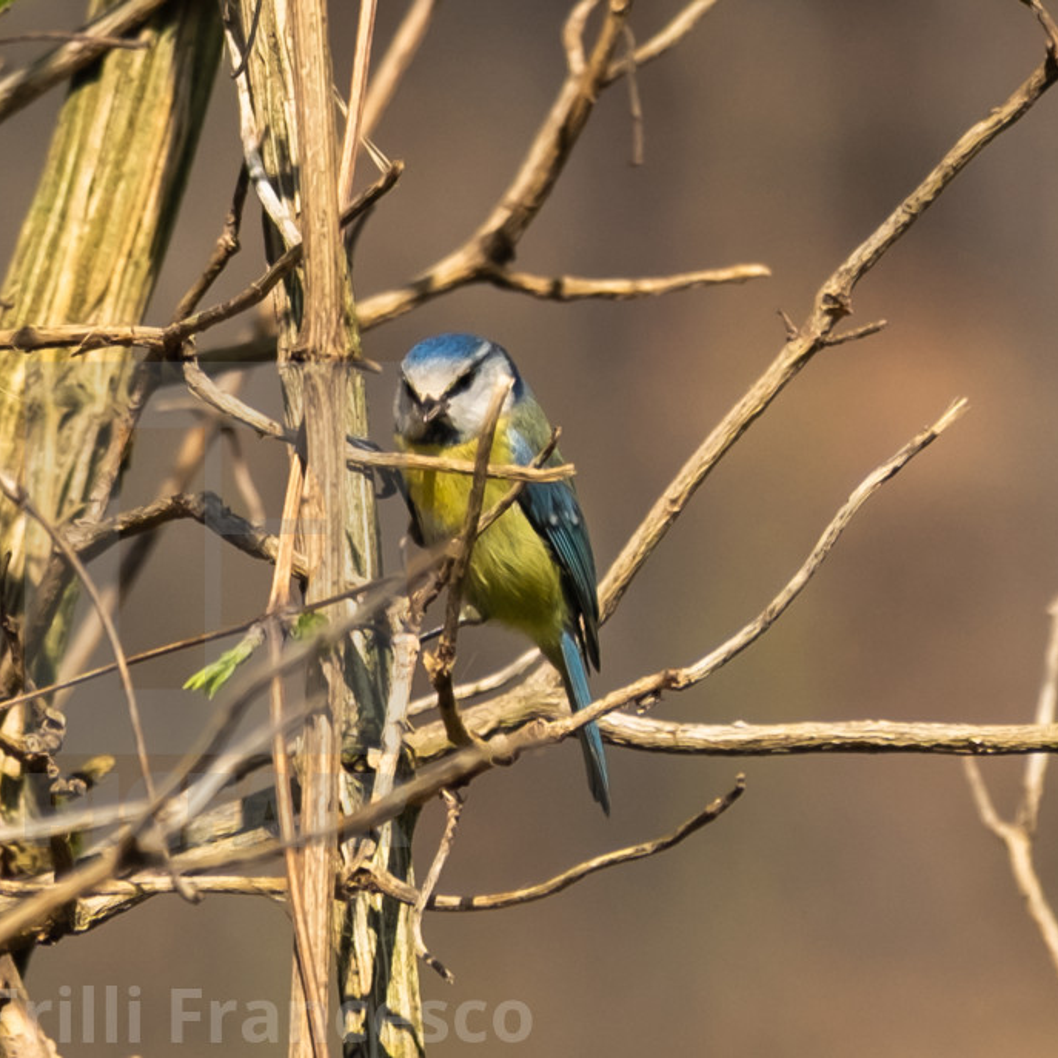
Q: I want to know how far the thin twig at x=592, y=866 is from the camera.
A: approximately 542 millimetres
